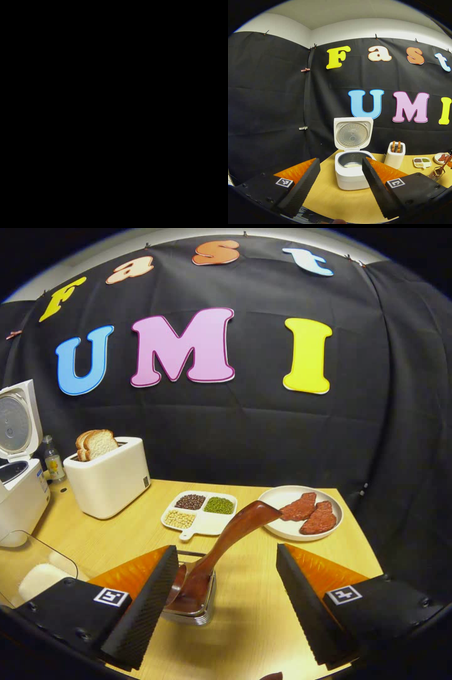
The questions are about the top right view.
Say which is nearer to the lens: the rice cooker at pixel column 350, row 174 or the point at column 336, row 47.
The rice cooker at pixel column 350, row 174.
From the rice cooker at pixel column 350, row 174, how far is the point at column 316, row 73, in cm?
Looks like 106.4cm.
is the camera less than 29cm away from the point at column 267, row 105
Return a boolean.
false
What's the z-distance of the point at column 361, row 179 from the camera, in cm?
Depth: 31.6cm.
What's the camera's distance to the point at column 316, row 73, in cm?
Around 99.2cm.
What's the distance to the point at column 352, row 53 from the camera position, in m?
0.842m from the camera.
